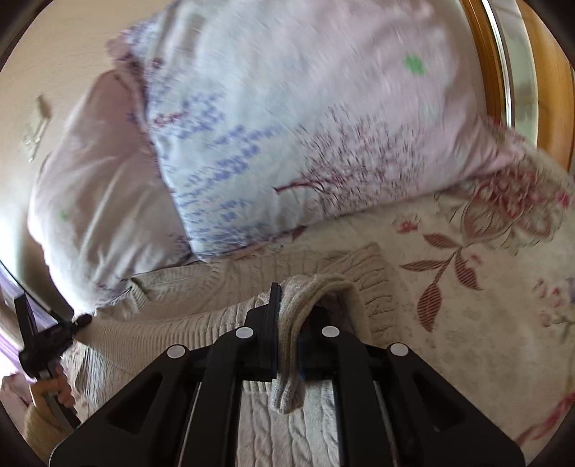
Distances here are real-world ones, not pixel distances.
The distance of pixel x=170, y=387 from pixel x=386, y=99 is about 21.8 cm.
The distance of pixel x=210, y=178 from pixel x=276, y=300 is about 15.8 cm.
The distance of pixel x=352, y=77 from pixel x=464, y=198 is about 16.1 cm.
The z-distance from the camera to pixel x=170, y=387 is 4.8 cm.
Seen from the camera, pixel x=352, y=77 lies at a depth of 14.4 cm.
The image puts pixel x=386, y=99 at a depth of 14.5 cm.
Measured from the camera, pixel x=464, y=198 sits behind pixel x=276, y=300 by 7.1 cm.
From the lens, pixel x=210, y=178 is about 21.2 cm away.
